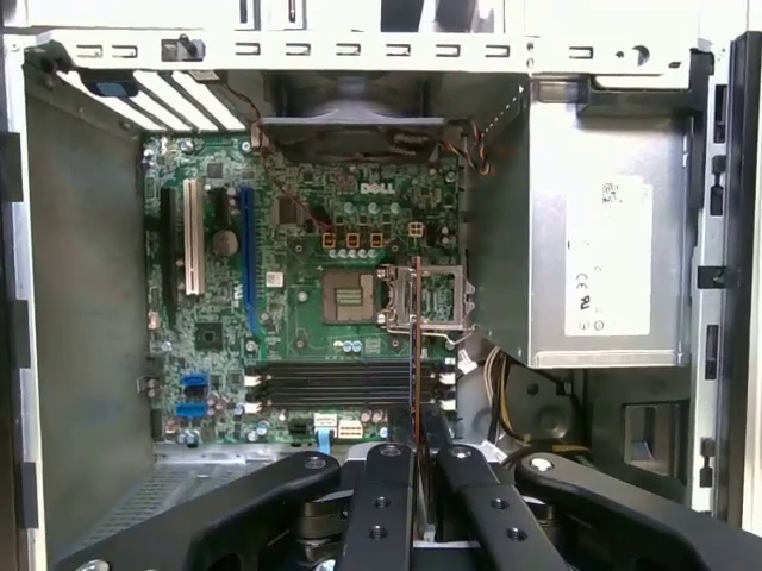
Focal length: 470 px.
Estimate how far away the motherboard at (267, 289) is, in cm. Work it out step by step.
Actual span ≈ 24.7 cm
Edge pixels: (148, 289), (470, 290)
Apparent span = sqrt((470 - 148)^2 + (290 - 289)^2) = 322 px
Depth = focal length * actual span / apparent span = 470 * 24.7 / 322 = 36.1 cm
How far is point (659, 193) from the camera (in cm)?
22.6
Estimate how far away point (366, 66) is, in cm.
20.6
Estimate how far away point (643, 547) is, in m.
0.084
